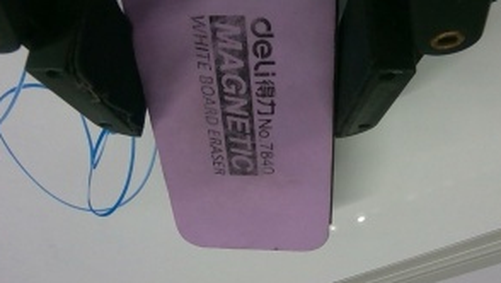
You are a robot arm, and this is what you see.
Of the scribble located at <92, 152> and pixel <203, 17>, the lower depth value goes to pixel <203, 17>.
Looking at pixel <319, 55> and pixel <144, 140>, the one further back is pixel <144, 140>.
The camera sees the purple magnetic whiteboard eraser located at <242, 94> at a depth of 88 millimetres.
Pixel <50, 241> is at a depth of 186 millimetres.
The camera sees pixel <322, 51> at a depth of 80 millimetres.
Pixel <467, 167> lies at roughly 131 millimetres from the camera.
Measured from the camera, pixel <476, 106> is 118 millimetres away.
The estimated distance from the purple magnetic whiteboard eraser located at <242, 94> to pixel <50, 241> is 148 millimetres.
